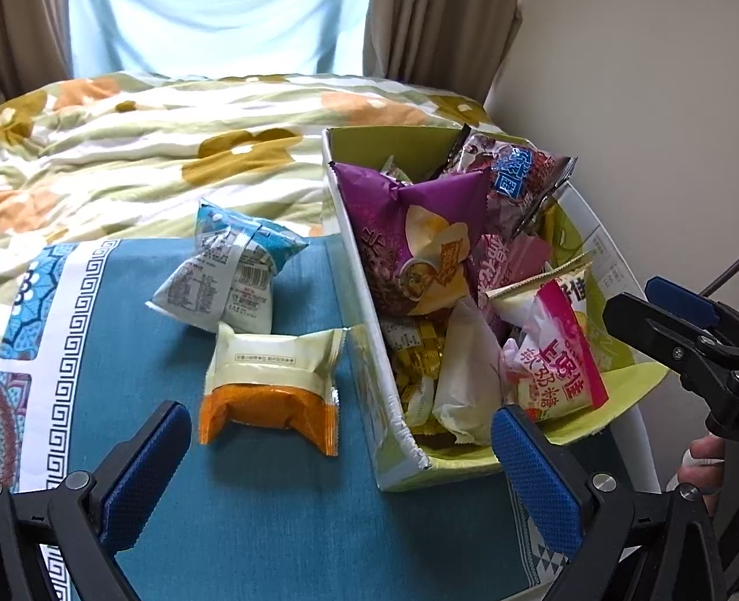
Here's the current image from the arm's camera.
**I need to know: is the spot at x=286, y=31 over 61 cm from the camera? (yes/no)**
yes

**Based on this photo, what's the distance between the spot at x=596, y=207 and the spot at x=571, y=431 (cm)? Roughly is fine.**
88 cm

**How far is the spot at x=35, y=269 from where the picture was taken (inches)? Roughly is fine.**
11 in

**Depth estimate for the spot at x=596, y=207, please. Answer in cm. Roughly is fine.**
83 cm

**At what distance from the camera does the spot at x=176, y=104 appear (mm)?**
787 mm

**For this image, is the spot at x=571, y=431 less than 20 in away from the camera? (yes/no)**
yes

